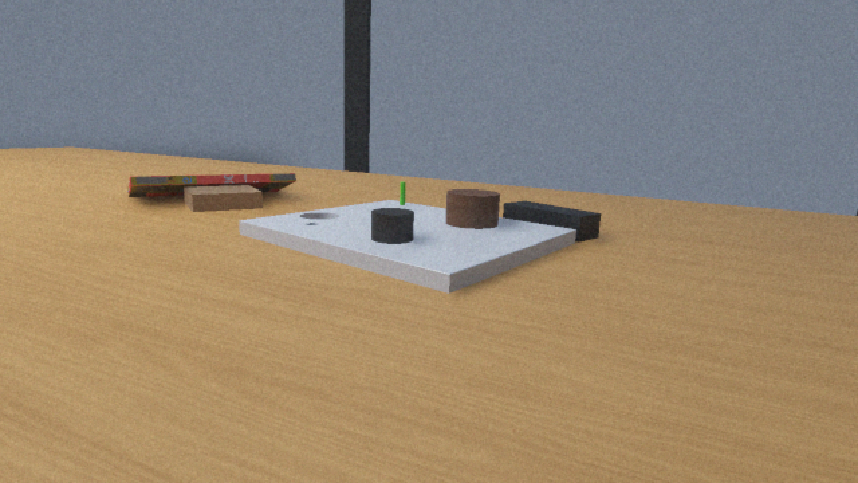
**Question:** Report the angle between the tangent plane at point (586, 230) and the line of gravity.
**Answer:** 0°

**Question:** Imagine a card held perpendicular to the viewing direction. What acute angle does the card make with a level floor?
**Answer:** 77°

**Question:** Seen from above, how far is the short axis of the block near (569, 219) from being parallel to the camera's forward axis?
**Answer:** 48°

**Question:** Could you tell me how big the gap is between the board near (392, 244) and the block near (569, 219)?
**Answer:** 0.4 centimeters

